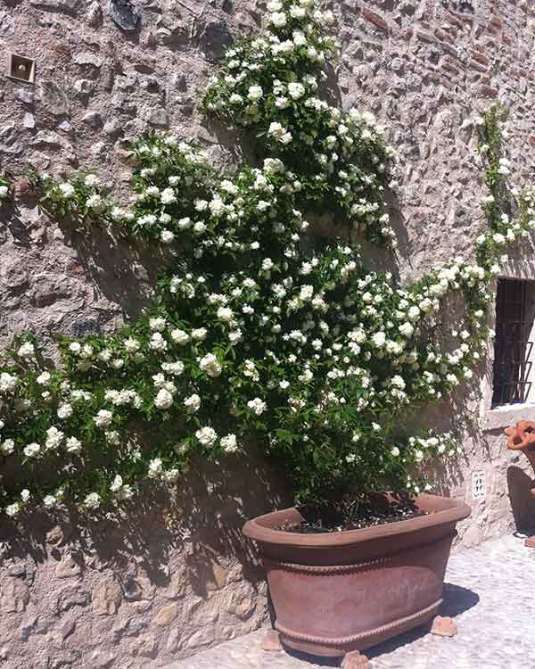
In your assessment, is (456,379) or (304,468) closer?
(304,468)

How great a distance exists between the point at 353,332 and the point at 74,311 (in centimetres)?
155

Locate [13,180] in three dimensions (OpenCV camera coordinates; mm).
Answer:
(-999, -606, 2967)

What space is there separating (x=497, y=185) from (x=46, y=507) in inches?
154

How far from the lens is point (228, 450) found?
3279mm

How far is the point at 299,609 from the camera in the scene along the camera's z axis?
3.27m

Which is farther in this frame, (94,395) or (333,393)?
(333,393)

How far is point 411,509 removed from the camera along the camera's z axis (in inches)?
149

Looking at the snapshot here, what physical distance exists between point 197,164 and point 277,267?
616 mm

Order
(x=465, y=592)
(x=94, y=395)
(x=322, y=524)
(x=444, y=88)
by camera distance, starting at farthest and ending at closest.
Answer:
(x=444, y=88) → (x=465, y=592) → (x=322, y=524) → (x=94, y=395)

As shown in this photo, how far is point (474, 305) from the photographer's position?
5086 millimetres

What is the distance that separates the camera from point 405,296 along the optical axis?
450 centimetres

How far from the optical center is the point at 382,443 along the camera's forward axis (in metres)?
3.74

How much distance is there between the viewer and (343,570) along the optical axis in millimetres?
3178

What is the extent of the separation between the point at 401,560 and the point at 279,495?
28.9 inches

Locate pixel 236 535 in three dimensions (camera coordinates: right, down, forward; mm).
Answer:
(-147, 964, 3611)

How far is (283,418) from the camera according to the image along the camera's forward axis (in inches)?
137

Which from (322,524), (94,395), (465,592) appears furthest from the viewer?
(465,592)

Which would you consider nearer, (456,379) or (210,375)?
(210,375)

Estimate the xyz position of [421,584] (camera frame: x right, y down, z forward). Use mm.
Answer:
(706, 1147, 3455)

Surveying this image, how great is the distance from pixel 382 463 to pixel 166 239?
154 centimetres

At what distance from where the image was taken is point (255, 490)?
3715mm

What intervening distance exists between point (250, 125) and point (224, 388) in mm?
1368
